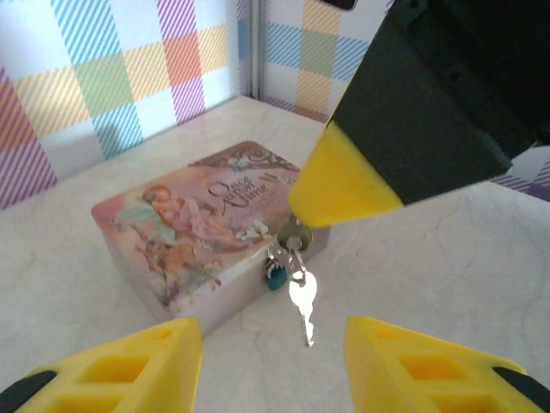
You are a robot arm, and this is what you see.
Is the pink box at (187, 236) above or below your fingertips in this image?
The pink box at (187, 236) appears above the fingertips in the image.
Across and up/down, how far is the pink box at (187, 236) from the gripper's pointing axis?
It's 0.086 m to the left and 0.109 m down in the gripper's frame.
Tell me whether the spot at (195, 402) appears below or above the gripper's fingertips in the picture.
In the picture, the spot at (195, 402) is below the gripper's fingertips.
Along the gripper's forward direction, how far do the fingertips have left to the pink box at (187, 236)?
Roughly 0.236 m ahead of the tips.
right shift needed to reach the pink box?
No.
